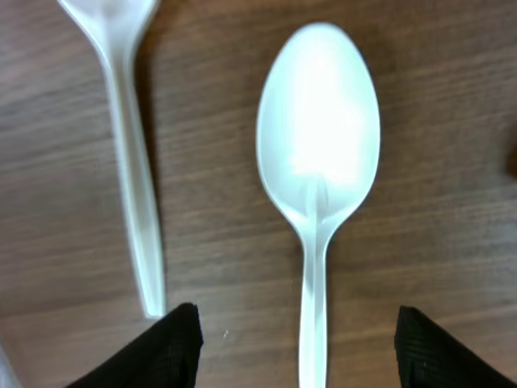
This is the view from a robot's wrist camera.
The fork sideways from the fingers: how far? [cm] Answer: Left by 5.6cm.
How far does the fork lie from the point of view of this shot? [cm] Answer: 10.5cm.
How much do I need to move up or down, in my own frame, to center the gripper on the fork? [cm] Answer: Up by 7.5cm.
